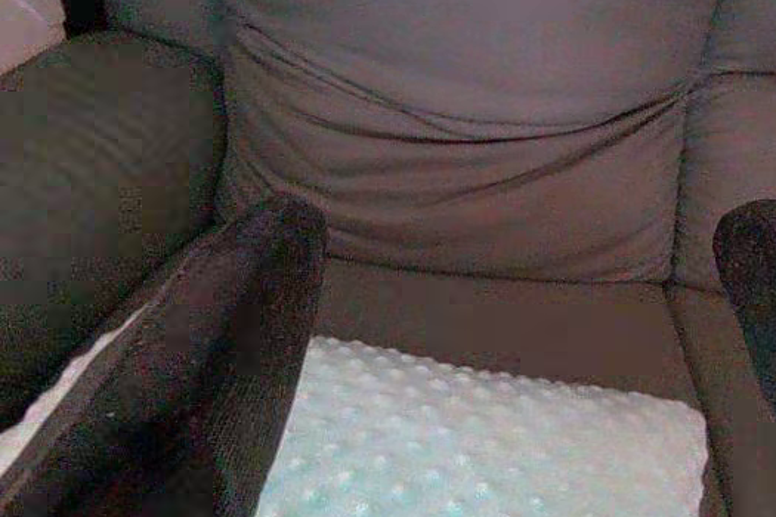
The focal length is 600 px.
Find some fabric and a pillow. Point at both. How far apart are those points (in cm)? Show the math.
Fabric: pixel (467, 15), depth ≈ 54.3 cm
Pillow: pixel (155, 448), depth ≈ 5.3 cm
Gap across the image ≈ 17.7 cm
Depth gap = 54.3 − 5.3 = 49.0 cm
Total distance = √(gap across the image² + depth gap²) = √(17.7² + 49.0²) = 52.1 cm
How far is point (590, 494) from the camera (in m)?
0.32
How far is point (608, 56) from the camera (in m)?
0.57
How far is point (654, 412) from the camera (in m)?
0.40
